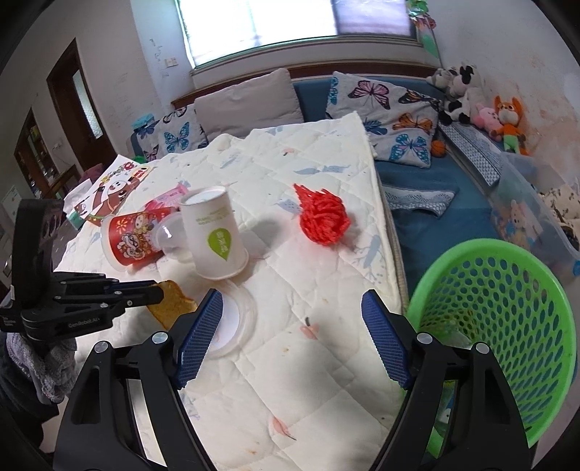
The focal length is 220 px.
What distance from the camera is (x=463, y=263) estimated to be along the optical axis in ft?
0.693

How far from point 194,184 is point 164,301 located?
12.09 inches

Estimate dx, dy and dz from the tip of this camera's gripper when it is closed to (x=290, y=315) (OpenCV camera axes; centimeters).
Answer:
(-0.2, 4.1, 7.5)

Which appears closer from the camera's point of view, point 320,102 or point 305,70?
point 320,102

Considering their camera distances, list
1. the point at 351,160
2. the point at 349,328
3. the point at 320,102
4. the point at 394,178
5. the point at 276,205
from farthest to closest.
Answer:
1. the point at 320,102
2. the point at 394,178
3. the point at 351,160
4. the point at 276,205
5. the point at 349,328

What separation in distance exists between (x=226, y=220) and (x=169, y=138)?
52.85 inches

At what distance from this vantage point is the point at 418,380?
5.2cm

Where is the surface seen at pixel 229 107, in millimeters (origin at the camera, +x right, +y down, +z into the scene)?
(-340, -693, 1048)

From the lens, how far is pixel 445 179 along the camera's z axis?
77.0 centimetres

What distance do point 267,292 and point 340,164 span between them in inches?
10.11

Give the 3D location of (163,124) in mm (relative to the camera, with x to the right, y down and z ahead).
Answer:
(-830, -711, 1146)

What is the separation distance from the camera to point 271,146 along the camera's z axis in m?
0.469

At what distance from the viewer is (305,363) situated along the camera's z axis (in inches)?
6.64

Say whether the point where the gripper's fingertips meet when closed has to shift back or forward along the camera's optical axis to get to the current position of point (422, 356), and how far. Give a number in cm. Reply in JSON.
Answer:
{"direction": "back", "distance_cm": 6.6}

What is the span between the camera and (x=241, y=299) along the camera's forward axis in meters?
0.225

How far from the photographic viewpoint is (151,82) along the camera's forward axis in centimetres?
113.0

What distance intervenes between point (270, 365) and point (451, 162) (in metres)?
1.151

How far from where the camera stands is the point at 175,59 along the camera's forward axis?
4.255 ft

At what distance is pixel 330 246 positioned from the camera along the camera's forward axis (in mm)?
252

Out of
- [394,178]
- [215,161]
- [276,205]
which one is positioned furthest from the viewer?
[394,178]

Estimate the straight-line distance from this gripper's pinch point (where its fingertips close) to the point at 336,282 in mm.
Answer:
101

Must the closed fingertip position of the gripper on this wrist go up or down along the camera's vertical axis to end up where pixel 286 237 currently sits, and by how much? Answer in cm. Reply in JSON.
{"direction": "up", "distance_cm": 3.2}

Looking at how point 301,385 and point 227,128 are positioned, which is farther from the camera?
point 227,128

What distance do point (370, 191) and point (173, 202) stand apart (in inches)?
12.57

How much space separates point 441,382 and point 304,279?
0.184m

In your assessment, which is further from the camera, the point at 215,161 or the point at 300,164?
the point at 215,161

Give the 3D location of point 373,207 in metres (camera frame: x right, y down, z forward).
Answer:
(0.110, -0.036, 0.286)
